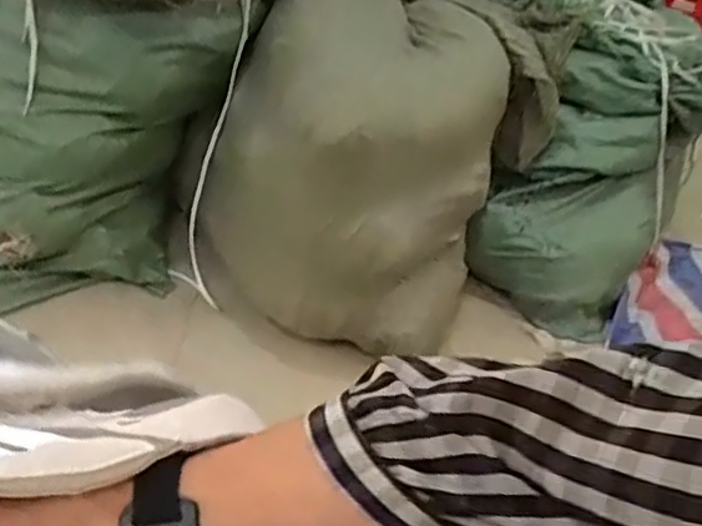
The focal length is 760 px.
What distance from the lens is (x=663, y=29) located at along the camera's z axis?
1145 millimetres

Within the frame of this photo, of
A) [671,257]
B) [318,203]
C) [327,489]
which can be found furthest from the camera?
[671,257]

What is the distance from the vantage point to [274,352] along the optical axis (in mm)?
1089

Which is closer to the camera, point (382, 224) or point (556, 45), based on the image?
point (382, 224)

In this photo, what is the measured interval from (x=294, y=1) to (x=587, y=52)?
1.432 feet

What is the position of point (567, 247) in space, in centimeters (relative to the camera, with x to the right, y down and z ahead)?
(32.2, -2.3, 113.4)

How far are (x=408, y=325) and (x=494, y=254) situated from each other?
0.20 metres

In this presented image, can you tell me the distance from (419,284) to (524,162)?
1.006ft

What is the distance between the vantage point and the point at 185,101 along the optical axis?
1.06 meters

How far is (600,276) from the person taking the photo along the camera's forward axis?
1145 millimetres

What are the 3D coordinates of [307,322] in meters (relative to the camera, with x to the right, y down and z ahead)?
(-0.062, 0.084, 1.076)

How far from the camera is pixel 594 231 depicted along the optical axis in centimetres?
117.1

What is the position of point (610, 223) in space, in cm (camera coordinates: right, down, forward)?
(40.1, -6.1, 118.3)

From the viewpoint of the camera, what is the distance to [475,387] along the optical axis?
0.30 meters

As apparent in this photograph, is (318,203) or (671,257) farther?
(671,257)

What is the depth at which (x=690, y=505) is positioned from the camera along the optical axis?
238 millimetres

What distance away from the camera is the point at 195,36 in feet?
3.42

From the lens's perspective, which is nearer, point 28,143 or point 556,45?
point 28,143

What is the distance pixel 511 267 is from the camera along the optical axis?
115.4 centimetres

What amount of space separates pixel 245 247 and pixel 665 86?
0.66m

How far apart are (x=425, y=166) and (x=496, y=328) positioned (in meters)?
0.34

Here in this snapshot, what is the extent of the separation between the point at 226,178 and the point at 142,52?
20.3cm

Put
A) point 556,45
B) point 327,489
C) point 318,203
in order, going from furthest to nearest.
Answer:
point 556,45
point 318,203
point 327,489
